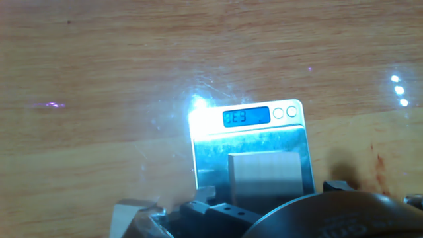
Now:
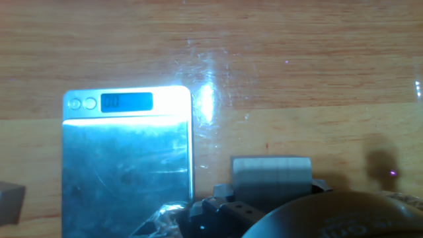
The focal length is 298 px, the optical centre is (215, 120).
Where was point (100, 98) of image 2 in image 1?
[222, 115]
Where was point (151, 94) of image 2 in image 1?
[267, 108]
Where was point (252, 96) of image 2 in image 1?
[353, 103]
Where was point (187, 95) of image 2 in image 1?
[300, 106]
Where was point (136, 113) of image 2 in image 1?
[257, 126]
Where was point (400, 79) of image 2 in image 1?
out of view
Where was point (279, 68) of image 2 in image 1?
[374, 76]
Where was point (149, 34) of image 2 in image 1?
[254, 53]
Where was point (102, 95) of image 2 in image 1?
[223, 112]
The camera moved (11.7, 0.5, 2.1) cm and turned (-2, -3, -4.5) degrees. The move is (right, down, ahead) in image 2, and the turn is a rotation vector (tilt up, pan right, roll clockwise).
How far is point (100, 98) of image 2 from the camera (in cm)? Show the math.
Match in image 1: (222, 115)
Lens distortion: small
Corrected for the turn = (222, 115) rotated by (2, 3, 4.5) degrees = (238, 106)
Shift in x = 238 - 100 = 138 px
Pixels from centre = 238 - 215 = 23 px
Depth = (focal length × move right - pixels from centre × move ahead) / shift = (298 × 11.7 - 23 × 2.1) / 138 = (3486.6 - 48.3) / 138 = 3438.3 / 138 = 24.9 cm
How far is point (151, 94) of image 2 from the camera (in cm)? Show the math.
Match in image 1: (267, 108)
Lens distortion: small
Corrected for the turn = (267, 108) rotated by (2, 3, 4.5) degrees = (285, 102)
Shift in x = 285 - 151 = 134 px
Pixels from centre = 285 - 215 = 70 px
Depth = (focal length × move right - pixels from centre × move ahead) / shift = (298 × 11.7 - 70 × 2.1) / 134 = (3486.6 - 147) / 134 = 3339.6 / 134 = 24.9 cm
